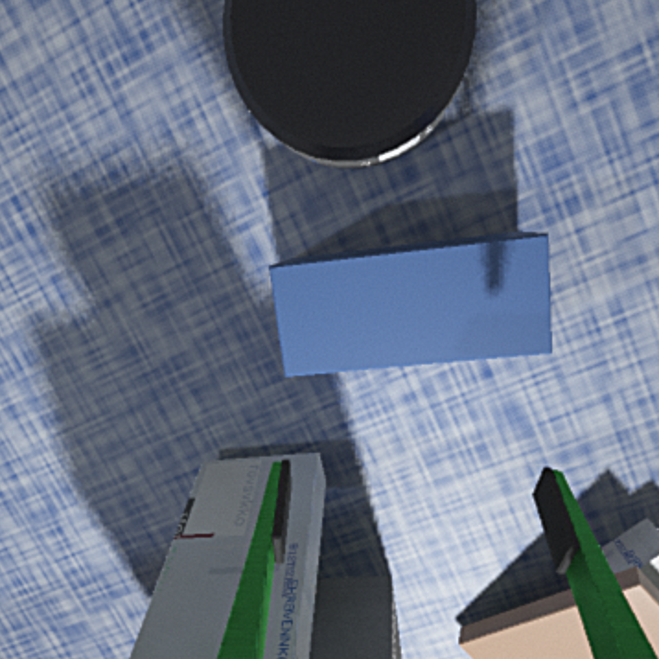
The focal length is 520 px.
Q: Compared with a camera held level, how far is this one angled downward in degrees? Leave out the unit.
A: 77
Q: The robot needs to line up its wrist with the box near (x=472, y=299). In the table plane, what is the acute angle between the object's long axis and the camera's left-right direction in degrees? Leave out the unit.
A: 7
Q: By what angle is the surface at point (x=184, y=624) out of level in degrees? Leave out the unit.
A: 70
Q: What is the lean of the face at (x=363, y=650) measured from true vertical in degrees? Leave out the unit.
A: 0
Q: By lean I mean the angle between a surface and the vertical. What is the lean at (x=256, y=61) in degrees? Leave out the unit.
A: 90
